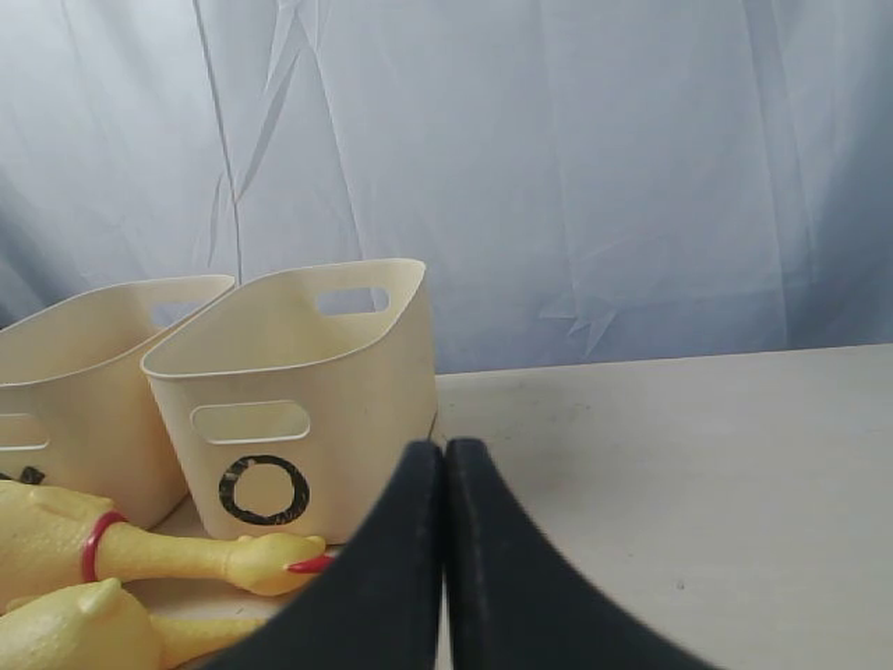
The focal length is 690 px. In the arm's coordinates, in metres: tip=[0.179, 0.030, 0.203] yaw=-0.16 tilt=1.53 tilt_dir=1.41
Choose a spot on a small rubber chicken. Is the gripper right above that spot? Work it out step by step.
Small rubber chicken: pixel (81, 627)
Spot straight below the gripper: below the picture
Error right in the picture ≈ -0.204 m
Error up in the picture ≈ 0.163 m
Picture right, in the arm's axes = (cos(yaw), sin(yaw)) = (cos(-0.16), sin(-0.16)) = (0.987, -0.159)
Picture up, in the arm's axes = (-sin(yaw), cos(yaw)) = (0.159, 0.987)
Move = error right × picture right + error up × picture up = -0.204 × (0.987, -0.159) + 0.163 × (0.159, 0.987) = (-0.175, 0.193) m
Goal = tip + move = (0.179, 0.030) + (-0.175, 0.193) = (0.004, 0.223) m
Distance to move = √((-0.175)² + 0.193²) = 0.261 m
Lined up (within 0.02 m)? 0.261 ≥ 0.02, so no
